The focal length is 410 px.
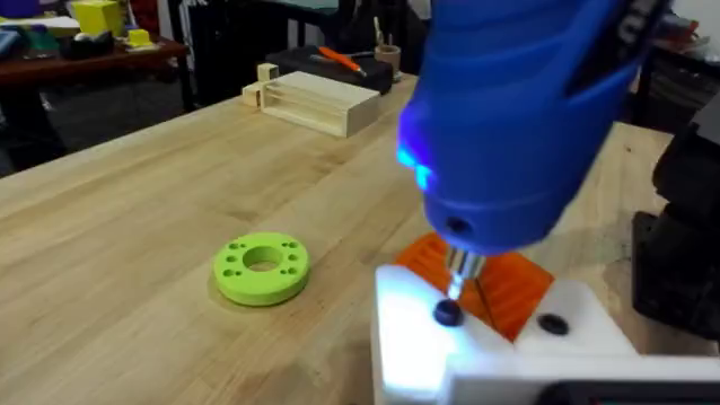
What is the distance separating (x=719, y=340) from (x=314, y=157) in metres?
0.499

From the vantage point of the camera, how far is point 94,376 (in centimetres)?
29.6

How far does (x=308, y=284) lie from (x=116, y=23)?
4.812 feet

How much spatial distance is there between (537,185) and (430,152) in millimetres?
23

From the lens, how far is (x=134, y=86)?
9.950ft

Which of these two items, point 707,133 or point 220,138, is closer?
point 707,133

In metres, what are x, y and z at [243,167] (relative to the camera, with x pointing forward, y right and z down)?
(0.572, -0.163, -0.049)

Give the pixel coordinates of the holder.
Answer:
(494, 350)

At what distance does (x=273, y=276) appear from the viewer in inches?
14.49

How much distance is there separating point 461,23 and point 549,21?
0.015 meters

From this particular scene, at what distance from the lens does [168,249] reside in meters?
0.418

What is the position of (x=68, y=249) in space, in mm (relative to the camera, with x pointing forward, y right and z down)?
(406, -291, 47)

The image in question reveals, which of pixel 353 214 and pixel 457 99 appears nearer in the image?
pixel 457 99

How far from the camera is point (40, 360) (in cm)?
30.4

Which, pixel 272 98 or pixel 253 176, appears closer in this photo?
pixel 253 176

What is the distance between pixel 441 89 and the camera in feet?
0.272

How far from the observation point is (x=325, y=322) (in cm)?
35.5

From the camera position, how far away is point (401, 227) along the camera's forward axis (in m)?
0.482
